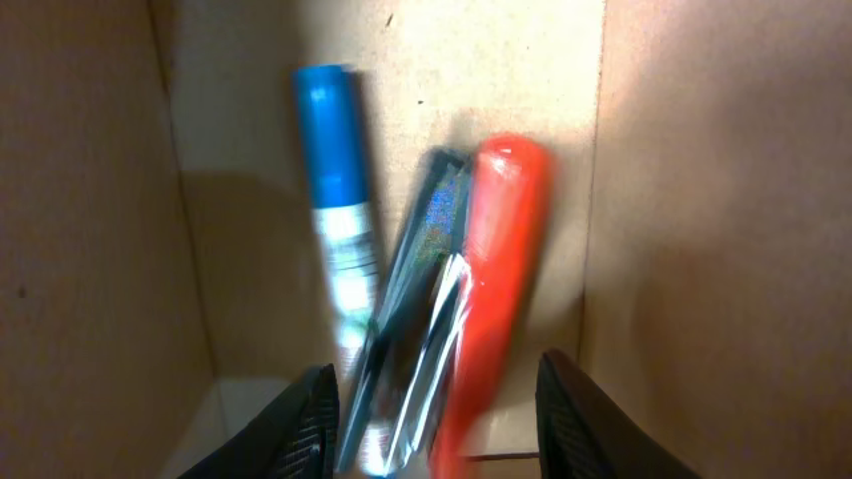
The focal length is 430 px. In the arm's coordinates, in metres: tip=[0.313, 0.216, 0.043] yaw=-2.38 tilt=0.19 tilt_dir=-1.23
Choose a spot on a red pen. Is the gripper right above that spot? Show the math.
Red pen: at (503, 240)
Going straight down, the gripper lands at: (412, 319)
Error right in the image ≈ 0.026 m
Error up in the image ≈ 0.026 m
Image right, in the arm's axes = (cos(yaw), sin(yaw)) = (cos(-2.38), sin(-2.38)) = (-0.724, -0.690)
Image up, in the arm's axes = (-sin(yaw), cos(yaw)) = (0.690, -0.724)
Move = error right × image right + error up × image up = 0.026 × (-0.724, -0.690) + 0.026 × (0.690, -0.724) = (-0.001, -0.037) m
Target = tip + move = (0.313, 0.216) + (-0.001, -0.037) = (0.312, 0.179) m
Distance to move = √((-0.001)² + (-0.037)²) = 0.037 m
Lined up (within 0.02 m)? 0.037 ≥ 0.02, so no
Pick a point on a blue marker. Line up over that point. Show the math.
Blue marker: at (333, 186)
Going straight down, the gripper lands at: (412, 319)
Error right in the image ≈ -0.022 m
Error up in the image ≈ 0.040 m
Image right, in the arm's axes = (cos(yaw), sin(yaw)) = (cos(-2.38), sin(-2.38)) = (-0.724, -0.690)
Image up, in the arm's axes = (-sin(yaw), cos(yaw)) = (0.690, -0.724)
Move = error right × image right + error up × image up = -0.022 × (-0.724, -0.690) + 0.040 × (0.690, -0.724) = (0.044, -0.014) m
Target = tip + move = (0.313, 0.216) + (0.044, -0.014) = (0.357, 0.202) m
Distance to move = √(0.044² + (-0.014)²) = 0.046 m
Lined up to begin with (within 0.02 m)? 0.046 ≥ 0.02, so no
